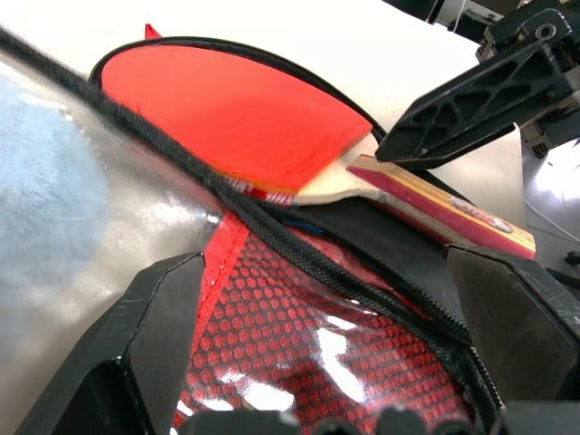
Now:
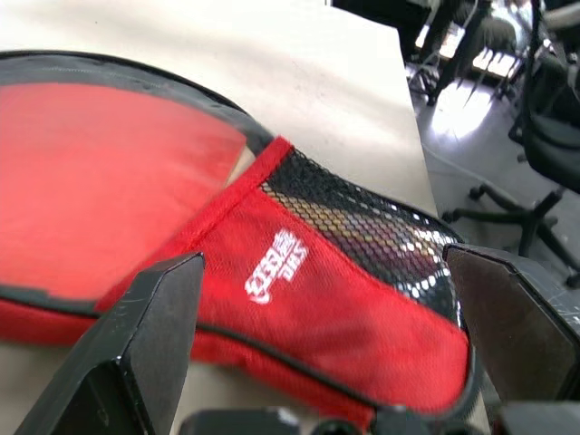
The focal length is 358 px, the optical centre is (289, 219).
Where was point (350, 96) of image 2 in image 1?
hidden
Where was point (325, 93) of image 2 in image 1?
hidden
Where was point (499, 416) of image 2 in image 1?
on the gripper
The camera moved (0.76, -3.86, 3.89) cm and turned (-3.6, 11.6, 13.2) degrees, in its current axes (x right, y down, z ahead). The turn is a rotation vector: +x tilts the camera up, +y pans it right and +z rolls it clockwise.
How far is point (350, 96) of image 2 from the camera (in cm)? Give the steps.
Same point in image 1: hidden, so can't triangulate
Depth ≈ 32.0 cm
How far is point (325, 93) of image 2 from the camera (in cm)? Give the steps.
Same point in image 1: hidden, so can't triangulate
Depth ≈ 31.0 cm
